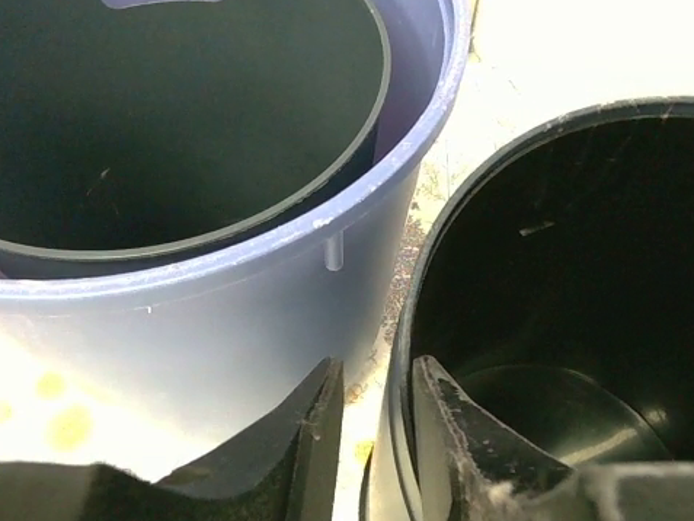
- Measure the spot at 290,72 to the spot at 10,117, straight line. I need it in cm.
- 14.3 cm
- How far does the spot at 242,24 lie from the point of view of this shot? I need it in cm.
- 30.7 cm
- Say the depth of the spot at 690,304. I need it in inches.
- 9.1 in
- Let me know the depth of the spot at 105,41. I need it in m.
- 0.312 m
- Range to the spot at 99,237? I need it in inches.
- 14.9 in
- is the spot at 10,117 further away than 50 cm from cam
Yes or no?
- no
